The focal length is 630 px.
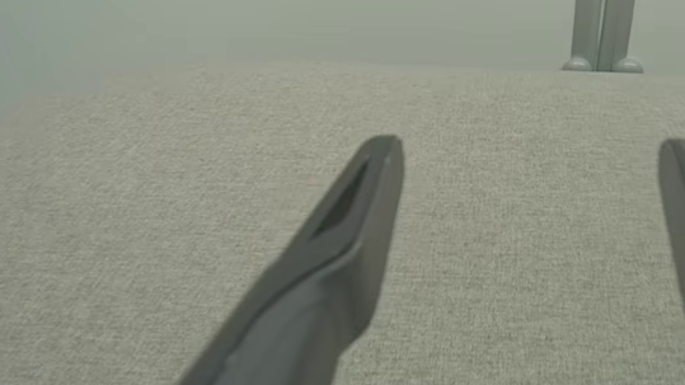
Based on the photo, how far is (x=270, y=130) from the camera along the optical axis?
405mm

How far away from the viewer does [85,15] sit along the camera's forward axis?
0.872 m

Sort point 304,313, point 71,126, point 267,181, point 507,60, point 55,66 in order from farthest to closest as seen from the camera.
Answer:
1. point 55,66
2. point 507,60
3. point 71,126
4. point 267,181
5. point 304,313

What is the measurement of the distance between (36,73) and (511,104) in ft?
2.474

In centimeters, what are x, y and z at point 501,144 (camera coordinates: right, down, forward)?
(9.2, -2.8, 35.8)

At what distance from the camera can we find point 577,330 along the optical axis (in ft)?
0.796

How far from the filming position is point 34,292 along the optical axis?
315mm

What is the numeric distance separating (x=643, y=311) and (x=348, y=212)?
0.202 metres

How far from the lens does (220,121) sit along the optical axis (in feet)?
1.387

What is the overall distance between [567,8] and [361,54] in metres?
0.272

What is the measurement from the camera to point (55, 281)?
0.320 metres

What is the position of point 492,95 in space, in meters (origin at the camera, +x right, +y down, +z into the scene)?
(0.100, -0.066, 0.413)

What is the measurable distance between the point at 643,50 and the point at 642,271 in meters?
0.567

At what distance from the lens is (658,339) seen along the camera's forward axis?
0.761 ft

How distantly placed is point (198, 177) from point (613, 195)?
0.225m

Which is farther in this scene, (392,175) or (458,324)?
(458,324)

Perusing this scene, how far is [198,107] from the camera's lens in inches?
17.45

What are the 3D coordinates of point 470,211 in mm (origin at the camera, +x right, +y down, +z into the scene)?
(63, 10, 310)

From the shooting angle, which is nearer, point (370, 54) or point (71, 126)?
point (71, 126)

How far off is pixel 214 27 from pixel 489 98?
1.720ft

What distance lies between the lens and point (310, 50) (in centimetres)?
82.6

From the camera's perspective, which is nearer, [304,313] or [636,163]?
[304,313]

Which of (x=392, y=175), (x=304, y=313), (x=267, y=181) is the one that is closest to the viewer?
(x=304, y=313)
